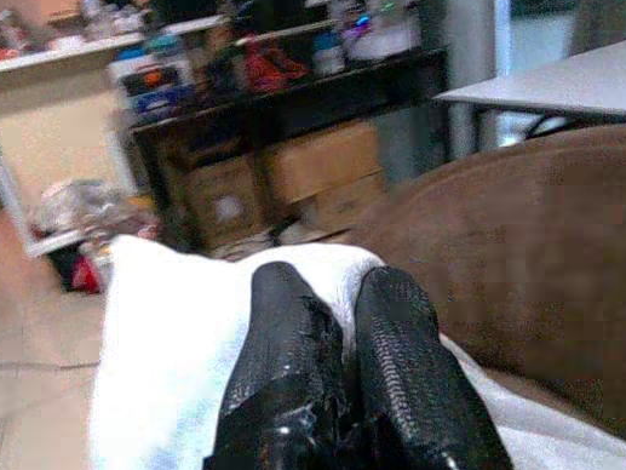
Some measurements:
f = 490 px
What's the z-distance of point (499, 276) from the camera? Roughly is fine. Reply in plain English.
Along the camera's viewing axis, point (499, 276) is 0.71 m out.
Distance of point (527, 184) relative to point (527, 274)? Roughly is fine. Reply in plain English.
The estimated distance from point (527, 184) to point (527, 274) is 0.13 m.
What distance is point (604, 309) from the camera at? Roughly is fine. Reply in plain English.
The z-distance from the camera to point (604, 309) is 0.60 m.
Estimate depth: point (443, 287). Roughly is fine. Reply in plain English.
The depth of point (443, 287) is 0.74 m.
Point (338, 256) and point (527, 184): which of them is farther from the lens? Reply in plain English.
Comparing point (338, 256) with point (527, 184), the object at greater depth is point (527, 184).
